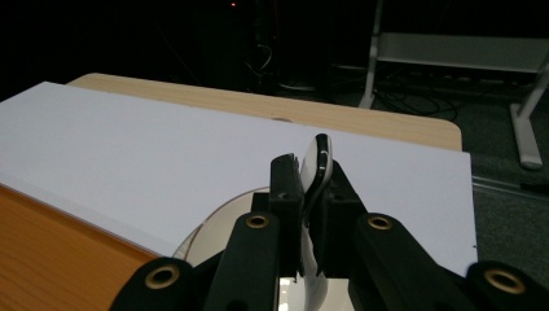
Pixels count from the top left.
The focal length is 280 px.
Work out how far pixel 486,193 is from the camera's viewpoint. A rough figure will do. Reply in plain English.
In camera coordinates, pixel 486,193 has a depth of 45in.
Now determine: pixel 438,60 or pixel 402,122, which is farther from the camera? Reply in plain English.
Depth comparison of pixel 438,60 and pixel 402,122: the farther is pixel 438,60.
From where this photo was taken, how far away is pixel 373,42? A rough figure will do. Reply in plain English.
The z-distance from the camera to pixel 373,42 is 58in.
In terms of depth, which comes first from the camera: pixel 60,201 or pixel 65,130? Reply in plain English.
In this photo, of pixel 60,201 and pixel 65,130, the one closer to the camera is pixel 60,201.
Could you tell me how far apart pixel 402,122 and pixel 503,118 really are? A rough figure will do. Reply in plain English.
Pixel 402,122 and pixel 503,118 sit about 59in from each other.
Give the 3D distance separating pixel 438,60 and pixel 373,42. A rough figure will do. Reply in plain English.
The distance separating pixel 438,60 and pixel 373,42 is roughly 13in.
